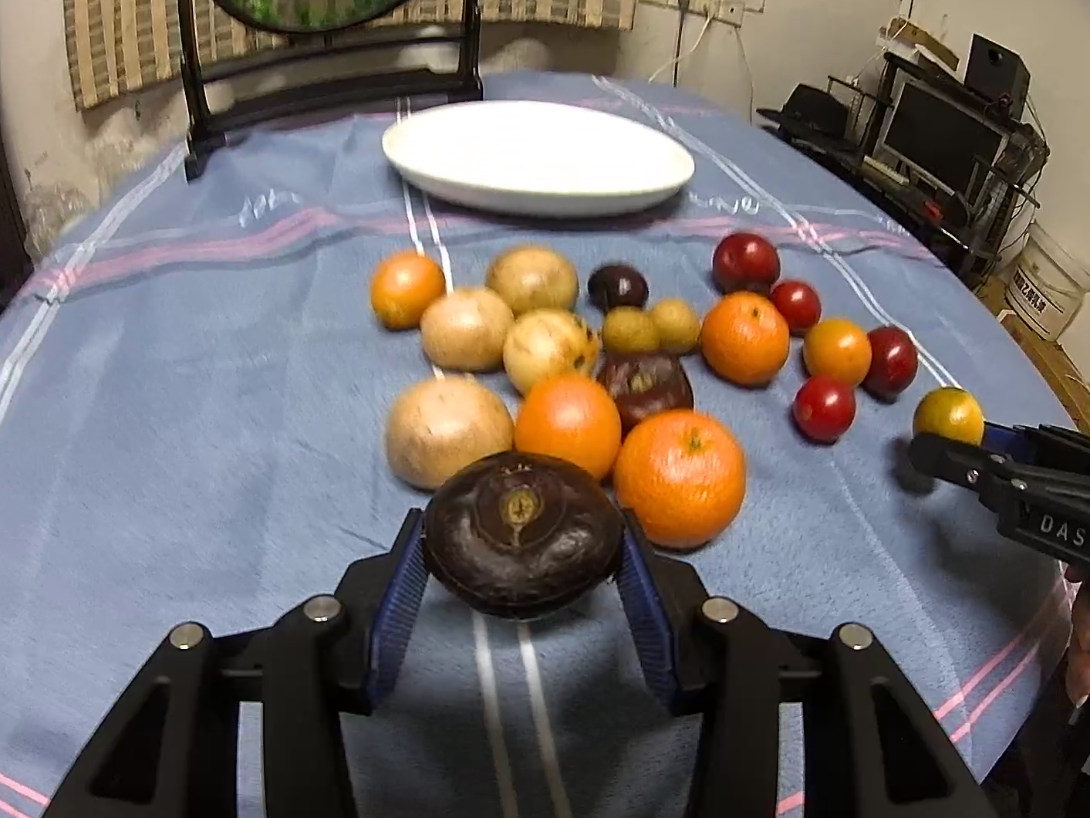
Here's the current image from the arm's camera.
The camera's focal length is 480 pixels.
Moving the blue cloth near (156, 446) over to the dark brown fruit near (521, 533) requires a horizontal shift in the frame to the right.
Vertical direction of the blue cloth near (156, 446) from the white plate near (512, 157) in the frame: down
direction to move the white plate near (512, 157) to reach the blue cloth near (156, 446), left or right: left
the dark brown fruit near (521, 533) is the destination; in depth from the camera, the white plate near (512, 157) goes closer
Vertical direction in the photo, the dark brown fruit near (521, 533) to the white plate near (512, 157): up.
